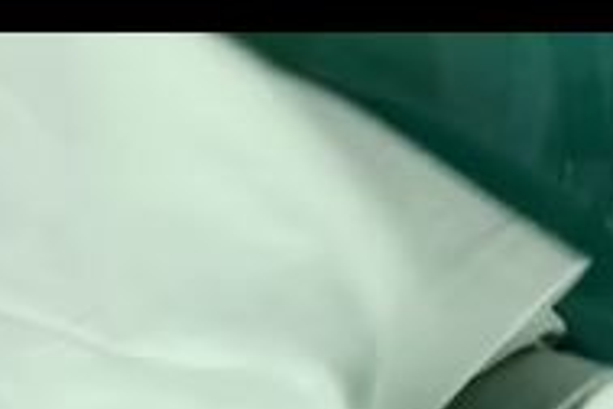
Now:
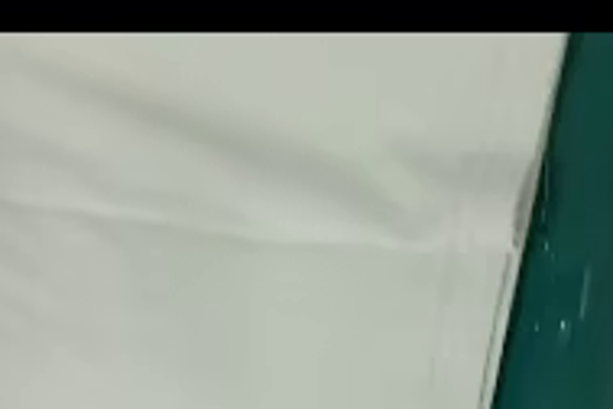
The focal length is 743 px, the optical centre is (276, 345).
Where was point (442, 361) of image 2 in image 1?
out of view
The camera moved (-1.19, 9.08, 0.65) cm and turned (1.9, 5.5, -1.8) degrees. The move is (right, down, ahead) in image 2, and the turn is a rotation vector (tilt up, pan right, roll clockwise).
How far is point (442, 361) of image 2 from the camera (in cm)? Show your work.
Same point in image 1: out of view, so can't triangulate
Depth ≈ 30.9 cm
